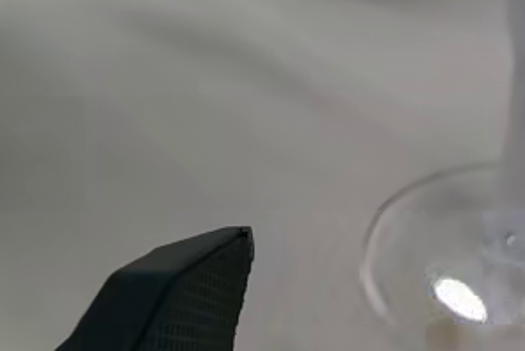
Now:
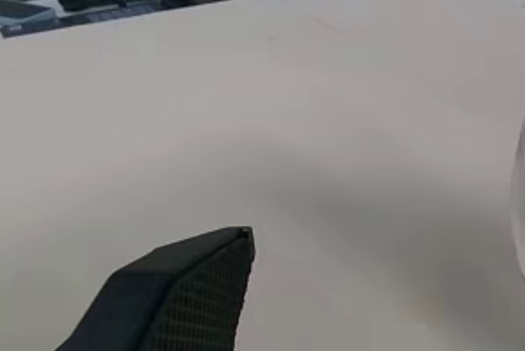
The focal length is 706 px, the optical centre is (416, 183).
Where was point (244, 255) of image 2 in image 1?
on the gripper
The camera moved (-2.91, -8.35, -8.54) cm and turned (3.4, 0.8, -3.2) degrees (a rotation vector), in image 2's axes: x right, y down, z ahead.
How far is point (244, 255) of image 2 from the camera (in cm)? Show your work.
Match in image 1: it moves with the camera, so can't triangulate
Depth: about 9.9 cm
